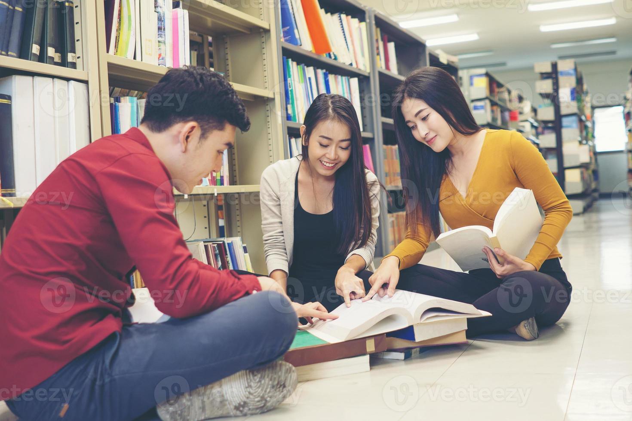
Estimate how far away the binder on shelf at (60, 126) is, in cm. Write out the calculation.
Opposite edges: (60, 79), (62, 160)
True size ≈ 21.9 cm
Size in pixels = sqrt((62 - 60)^2 + (160 - 79)^2) = 81 px
Focal length ≈ 540 px
Distance = focal length * true size / size in pixels = 540 * 21.9 / 81 = 146.0 cm
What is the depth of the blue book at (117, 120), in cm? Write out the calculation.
Opposite edges: (116, 102), (118, 133)
True size ≈ 9.7 cm
Size in pixels = sqrt((118 - 116)^2 + (133 - 102)^2) = 31 px
Distance = focal length * true size / size in pixels = 540 * 9.7 / 31 = 169.0 cm
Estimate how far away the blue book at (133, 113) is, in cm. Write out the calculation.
Opposite edges: (132, 96), (133, 126)
True size ≈ 9.6 cm
Size in pixels = sqrt((133 - 132)^2 + (126 - 96)^2) = 30 px
Distance = focal length * true size / size in pixels = 540 * 9.6 / 30 = 172.8 cm
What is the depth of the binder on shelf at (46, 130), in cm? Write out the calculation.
Opposite edges: (42, 77), (45, 177)
True size ≈ 26.7 cm
Size in pixels = sqrt((45 - 42)^2 + (177 - 77)^2) = 100 px
Distance = focal length * true size / size in pixels = 540 * 26.7 / 100 = 144.2 cm
